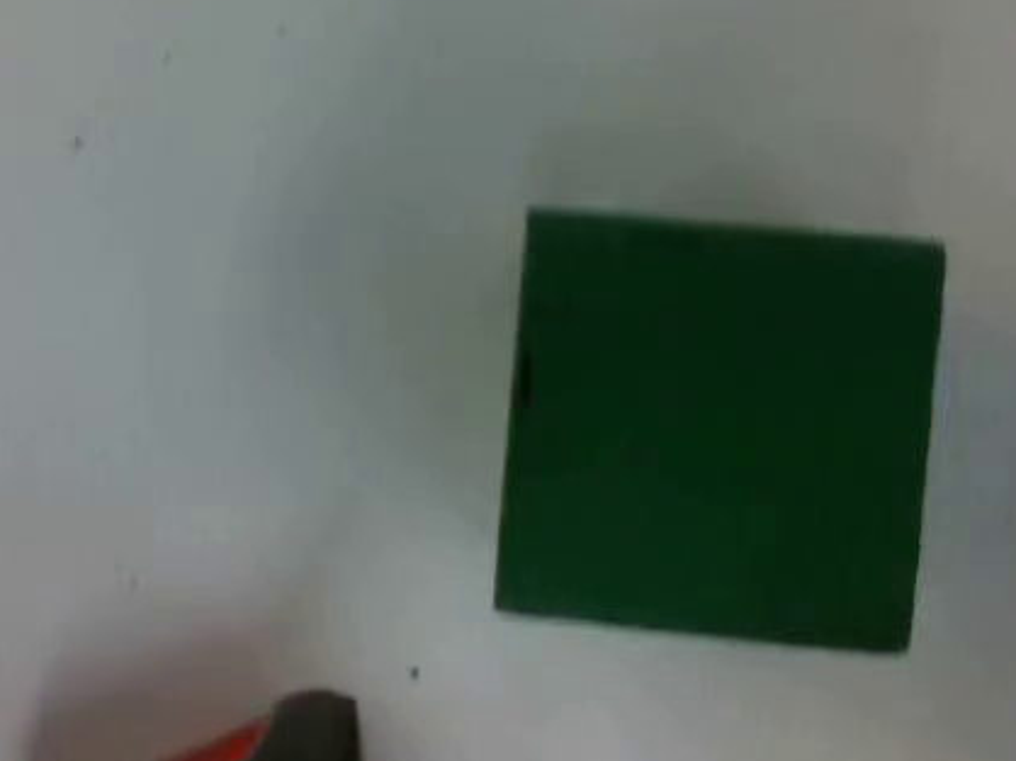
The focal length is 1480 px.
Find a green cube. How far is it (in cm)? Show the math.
Position in the image: (718, 426)
Edge pixels: (511, 411), (928, 448)
Span in the image = sqrt((928 - 511)^2 + (448 - 411)^2) = 419 px
True span ≈ 4.9 cm
Depth = focal length * true span / span in the image = 1480 * 4.9 / 419 = 17.3 cm
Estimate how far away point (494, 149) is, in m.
0.23
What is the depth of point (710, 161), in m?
0.23
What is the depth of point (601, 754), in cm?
23.0
